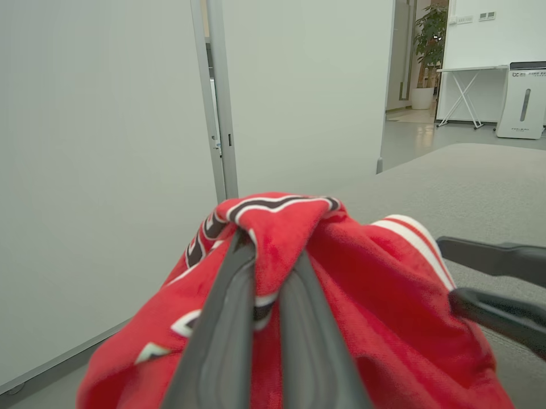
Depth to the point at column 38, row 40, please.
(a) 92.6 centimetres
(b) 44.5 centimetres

b

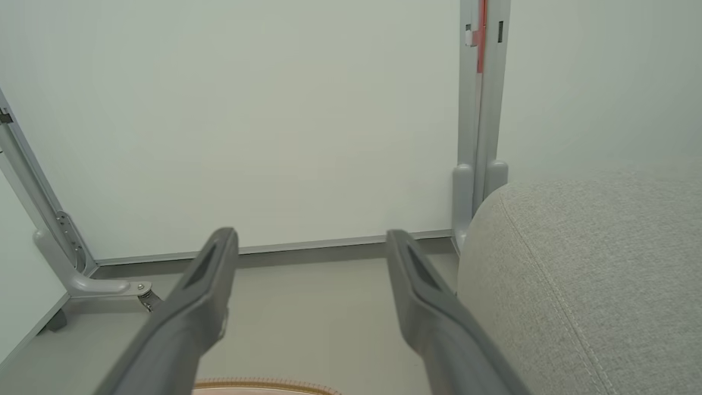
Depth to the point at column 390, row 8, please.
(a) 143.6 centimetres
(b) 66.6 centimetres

b

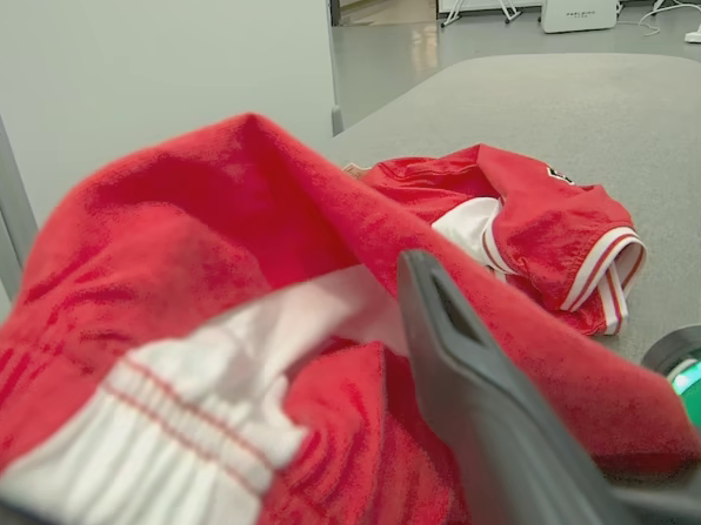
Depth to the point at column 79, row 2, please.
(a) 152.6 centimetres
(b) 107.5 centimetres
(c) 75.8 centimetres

c

